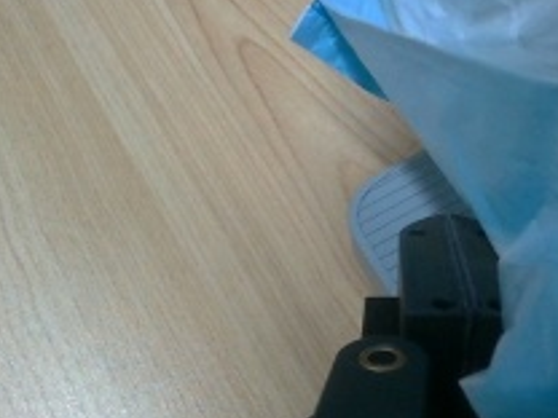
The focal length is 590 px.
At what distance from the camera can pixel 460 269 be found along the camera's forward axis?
85 millimetres

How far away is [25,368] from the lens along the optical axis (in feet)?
0.439

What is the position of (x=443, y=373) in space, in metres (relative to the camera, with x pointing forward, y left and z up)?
(0.076, -0.023, -0.023)

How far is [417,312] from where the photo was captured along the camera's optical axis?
3.03 inches

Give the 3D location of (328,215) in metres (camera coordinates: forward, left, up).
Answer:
(0.150, -0.013, -0.002)

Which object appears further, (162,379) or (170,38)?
(170,38)

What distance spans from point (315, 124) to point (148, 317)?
70 millimetres

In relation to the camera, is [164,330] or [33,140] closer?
[164,330]

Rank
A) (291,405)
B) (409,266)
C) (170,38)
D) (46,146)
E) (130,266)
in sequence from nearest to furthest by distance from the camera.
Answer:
1. (409,266)
2. (291,405)
3. (130,266)
4. (46,146)
5. (170,38)

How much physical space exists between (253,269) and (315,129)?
4.8cm

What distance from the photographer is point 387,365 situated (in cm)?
7.0

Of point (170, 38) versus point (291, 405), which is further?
point (170, 38)

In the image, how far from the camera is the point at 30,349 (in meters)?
0.137

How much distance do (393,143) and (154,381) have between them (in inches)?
3.42

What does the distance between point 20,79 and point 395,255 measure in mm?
128

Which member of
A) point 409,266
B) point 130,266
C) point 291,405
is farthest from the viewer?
point 130,266

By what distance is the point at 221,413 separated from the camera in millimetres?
123

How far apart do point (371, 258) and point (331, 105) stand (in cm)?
6.0

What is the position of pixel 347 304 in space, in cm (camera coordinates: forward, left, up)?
(13.3, -1.6, -2.2)

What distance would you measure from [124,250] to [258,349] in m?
0.043

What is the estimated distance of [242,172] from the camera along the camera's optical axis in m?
0.161

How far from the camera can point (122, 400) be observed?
0.417ft

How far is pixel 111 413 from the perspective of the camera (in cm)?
12.6
